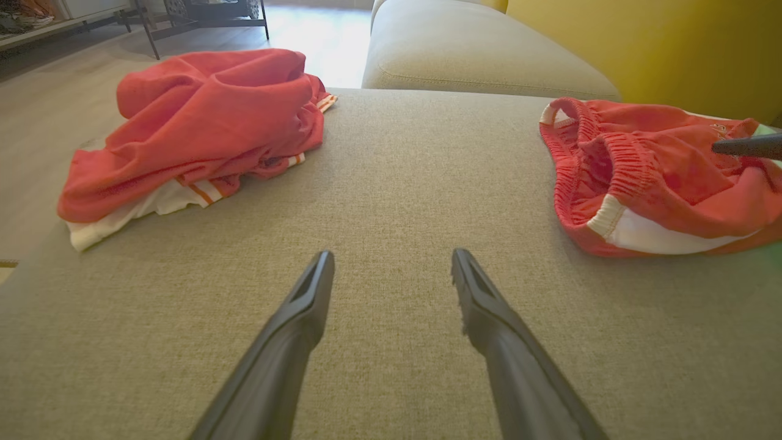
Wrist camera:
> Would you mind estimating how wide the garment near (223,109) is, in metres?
0.103 meters
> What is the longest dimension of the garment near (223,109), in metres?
0.241 meters
